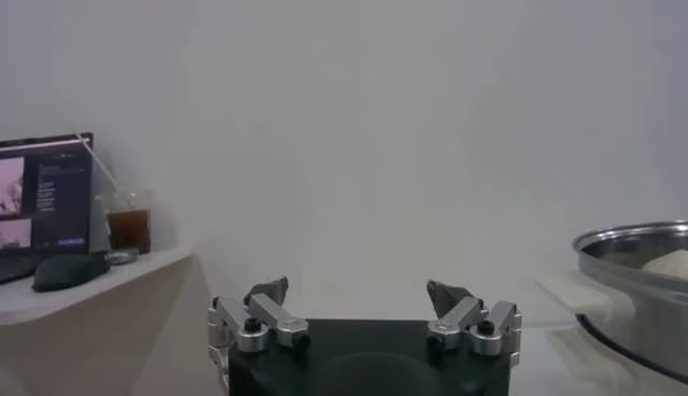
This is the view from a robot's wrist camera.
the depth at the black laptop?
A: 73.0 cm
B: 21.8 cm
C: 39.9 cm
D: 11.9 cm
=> A
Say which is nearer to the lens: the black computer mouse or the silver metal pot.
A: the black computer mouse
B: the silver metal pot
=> B
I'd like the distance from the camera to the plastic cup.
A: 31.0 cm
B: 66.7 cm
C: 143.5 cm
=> B
